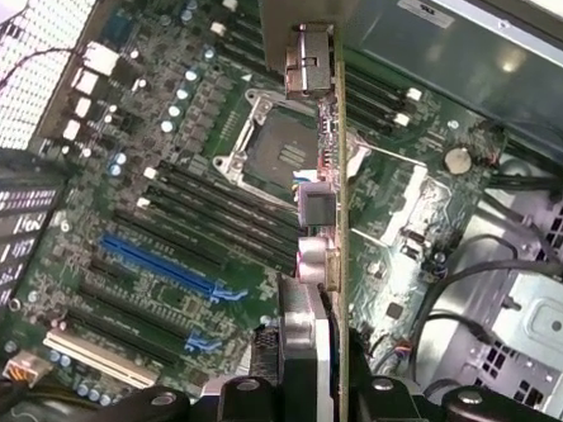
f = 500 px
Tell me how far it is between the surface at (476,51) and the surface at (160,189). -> 0.228 m
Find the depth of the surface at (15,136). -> 0.311 m
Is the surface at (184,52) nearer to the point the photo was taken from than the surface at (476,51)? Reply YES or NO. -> NO
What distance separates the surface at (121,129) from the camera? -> 0.361 m
